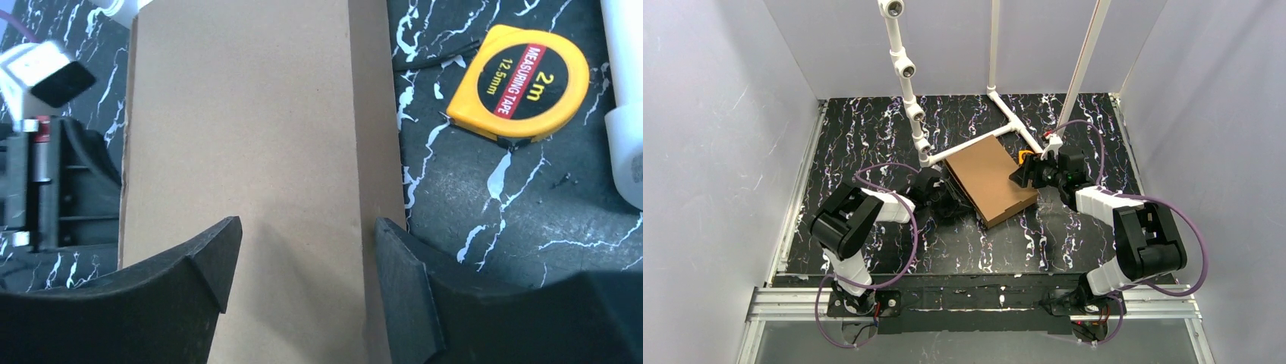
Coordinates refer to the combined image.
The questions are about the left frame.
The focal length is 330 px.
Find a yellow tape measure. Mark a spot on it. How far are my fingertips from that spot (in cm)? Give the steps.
Where the fingertips would meet: pixel (304, 224), depth ≈ 14.9 cm
Yellow tape measure: pixel (519, 82), depth ≈ 16.6 cm
Forward = object depth - fingertip depth = 16.6 - 14.9 = 1.7 cm
Right of the fingertips ≈ 10.8 cm
Down from the fingertips ≈ -7.0 cm
Straight-line distance = √(forward² + right² + down²) = √(1.7² + 10.8² + (-7.0)²) = 13.0 cm
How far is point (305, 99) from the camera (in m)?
0.167
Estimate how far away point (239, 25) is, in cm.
19.7
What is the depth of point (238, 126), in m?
0.190
